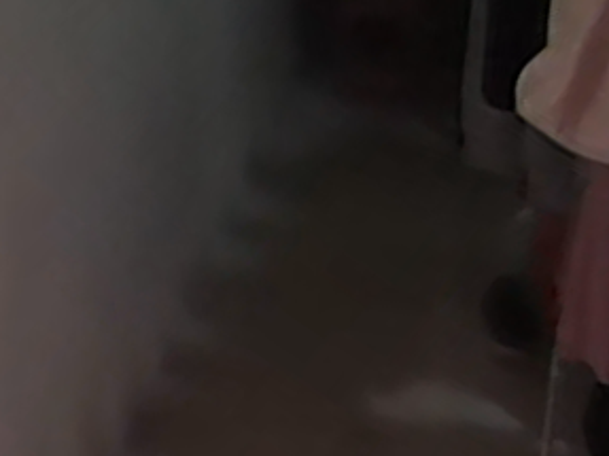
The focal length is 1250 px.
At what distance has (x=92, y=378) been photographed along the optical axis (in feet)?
6.914

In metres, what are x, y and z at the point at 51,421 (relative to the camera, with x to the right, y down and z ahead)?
(-0.408, 0.312, 2.005)

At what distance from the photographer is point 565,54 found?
4.200ft

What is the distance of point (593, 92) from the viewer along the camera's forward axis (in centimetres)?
127.2

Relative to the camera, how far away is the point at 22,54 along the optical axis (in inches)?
68.61

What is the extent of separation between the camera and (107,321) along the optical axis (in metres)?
2.182

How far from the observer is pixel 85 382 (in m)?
2.091

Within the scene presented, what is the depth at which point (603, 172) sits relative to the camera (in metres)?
1.336

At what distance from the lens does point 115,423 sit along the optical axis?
6.937 ft

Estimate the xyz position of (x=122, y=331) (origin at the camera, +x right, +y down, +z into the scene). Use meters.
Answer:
(-0.323, 0.184, 2.204)

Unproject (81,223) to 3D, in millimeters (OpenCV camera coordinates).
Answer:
(-367, -7, 2054)

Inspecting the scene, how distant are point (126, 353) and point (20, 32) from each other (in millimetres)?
699

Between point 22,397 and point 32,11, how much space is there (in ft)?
2.016

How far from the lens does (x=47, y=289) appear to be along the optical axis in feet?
6.579

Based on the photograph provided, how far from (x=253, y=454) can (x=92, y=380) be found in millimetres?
324
